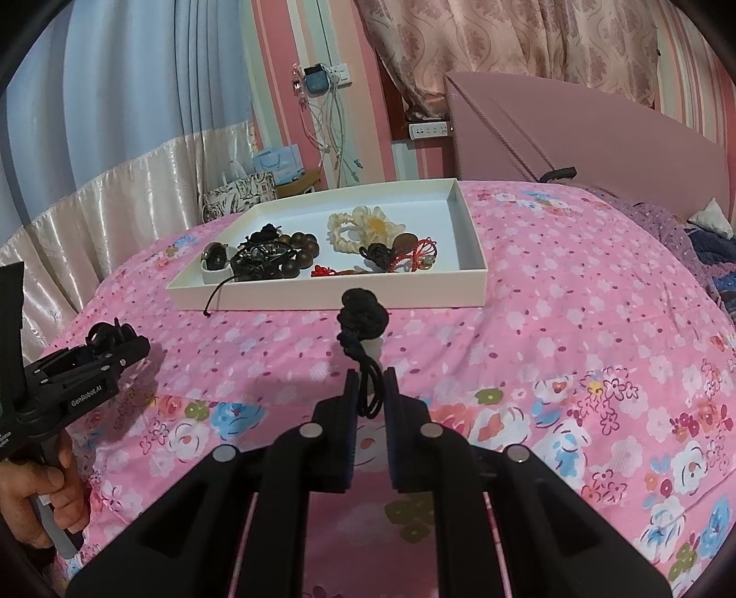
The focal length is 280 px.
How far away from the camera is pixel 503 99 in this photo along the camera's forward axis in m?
0.72

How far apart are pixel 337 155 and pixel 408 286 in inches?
39.94

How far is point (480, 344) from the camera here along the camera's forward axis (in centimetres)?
17.4

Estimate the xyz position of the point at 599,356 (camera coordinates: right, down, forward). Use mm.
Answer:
(154, 36, 141)

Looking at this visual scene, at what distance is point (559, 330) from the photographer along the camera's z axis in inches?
6.57

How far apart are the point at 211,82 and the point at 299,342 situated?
104.9 centimetres

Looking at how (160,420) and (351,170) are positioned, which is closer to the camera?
(160,420)

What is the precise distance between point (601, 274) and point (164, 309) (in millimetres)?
489

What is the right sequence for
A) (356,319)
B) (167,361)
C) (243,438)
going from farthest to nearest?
(167,361)
(243,438)
(356,319)

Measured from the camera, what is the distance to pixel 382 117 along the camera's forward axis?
0.91m

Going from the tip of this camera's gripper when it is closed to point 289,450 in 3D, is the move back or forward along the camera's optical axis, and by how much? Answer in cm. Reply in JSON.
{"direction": "back", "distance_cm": 6.0}

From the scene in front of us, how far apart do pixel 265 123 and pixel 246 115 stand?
0.10m

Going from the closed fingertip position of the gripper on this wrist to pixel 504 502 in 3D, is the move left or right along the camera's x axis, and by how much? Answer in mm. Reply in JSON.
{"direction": "right", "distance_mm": 35}

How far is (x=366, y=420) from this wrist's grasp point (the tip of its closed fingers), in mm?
35

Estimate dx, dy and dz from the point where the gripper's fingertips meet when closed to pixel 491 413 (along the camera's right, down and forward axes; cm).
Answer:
(6.5, 2.4, 0.6)

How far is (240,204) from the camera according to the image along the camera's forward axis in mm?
743

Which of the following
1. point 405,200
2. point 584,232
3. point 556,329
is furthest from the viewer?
point 405,200

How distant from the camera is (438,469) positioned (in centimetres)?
6.4

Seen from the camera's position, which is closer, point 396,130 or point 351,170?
point 396,130

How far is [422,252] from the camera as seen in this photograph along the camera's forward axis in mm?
272

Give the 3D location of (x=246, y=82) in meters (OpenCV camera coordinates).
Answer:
(-0.506, -0.908, 0.827)

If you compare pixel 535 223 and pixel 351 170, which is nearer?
pixel 535 223

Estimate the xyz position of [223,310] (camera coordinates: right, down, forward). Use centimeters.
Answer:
(-14.8, 0.8, 26.3)

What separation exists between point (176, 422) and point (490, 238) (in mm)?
328

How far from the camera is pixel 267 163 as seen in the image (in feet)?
3.22

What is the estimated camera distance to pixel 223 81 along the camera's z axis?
2.432ft

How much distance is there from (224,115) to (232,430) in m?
1.17
